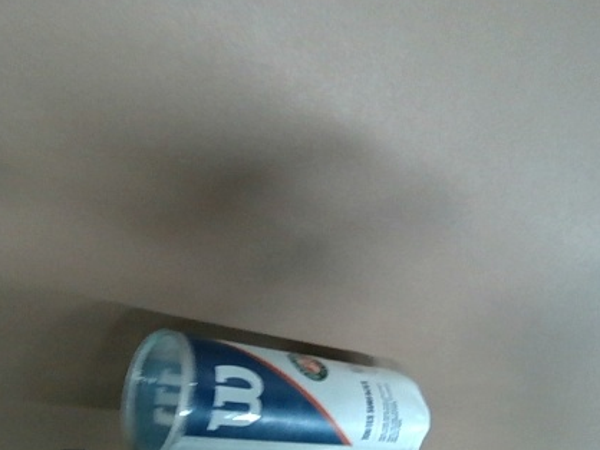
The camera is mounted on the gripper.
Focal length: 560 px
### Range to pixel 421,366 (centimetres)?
~47.2 cm

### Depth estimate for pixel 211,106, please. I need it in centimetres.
~29.7 cm

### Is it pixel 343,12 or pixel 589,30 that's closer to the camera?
pixel 343,12

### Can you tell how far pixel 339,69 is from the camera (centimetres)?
~32.3 cm

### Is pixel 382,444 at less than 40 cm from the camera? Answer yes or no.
yes

